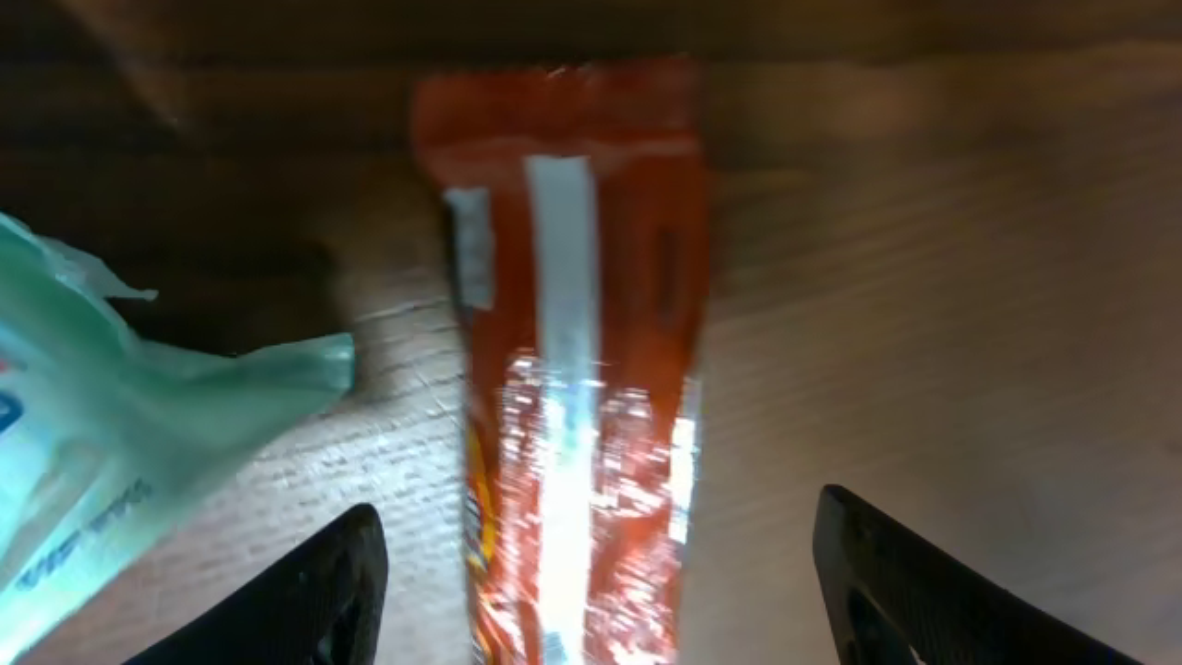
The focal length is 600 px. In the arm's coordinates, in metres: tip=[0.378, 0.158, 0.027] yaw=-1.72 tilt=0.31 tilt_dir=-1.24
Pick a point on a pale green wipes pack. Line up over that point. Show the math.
Pale green wipes pack: at (137, 418)
Spot straight below the gripper: (545, 459)
Gap right in the image ≈ -0.060 m
Gap up in the image ≈ 0.025 m
Image right, in the arm's axes = (cos(yaw), sin(yaw)) = (cos(-1.72), sin(-1.72)) = (-0.149, -0.989)
Image up, in the arm's axes = (-sin(yaw), cos(yaw)) = (0.989, -0.149)
Move = gap right × image right + gap up × image up = -0.060 × (-0.149, -0.989) + 0.025 × (0.989, -0.149) = (0.034, 0.056) m
Target = tip + move = (0.378, 0.158) + (0.034, 0.056) = (0.412, 0.214) m
Distance to move = √(0.034² + 0.056²) = 0.066 m
Lined up already (within 0.02 m)? 0.066 ≥ 0.02, so no
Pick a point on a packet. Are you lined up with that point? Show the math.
Packet: at (556, 148)
Spot straight below the gripper: (545, 459)
Gap right in the image ≈ 0.002 m
Gap up in the image ≈ 0.061 m
Image right, in the arm's axes = (cos(yaw), sin(yaw)) = (cos(-1.72), sin(-1.72)) = (-0.149, -0.989)
Image up, in the arm's axes = (-sin(yaw), cos(yaw)) = (0.989, -0.149)
Move = gap right × image right + gap up × image up = 0.002 × (-0.149, -0.989) + 0.061 × (0.989, -0.149) = (0.060, -0.011) m
Target = tip + move = (0.378, 0.158) + (0.060, -0.011) = (0.438, 0.147) m
Distance to move = √(0.060² + (-0.011)²) = 0.061 m
Lined up (within 0.02 m)? 0.061 ≥ 0.02, so no
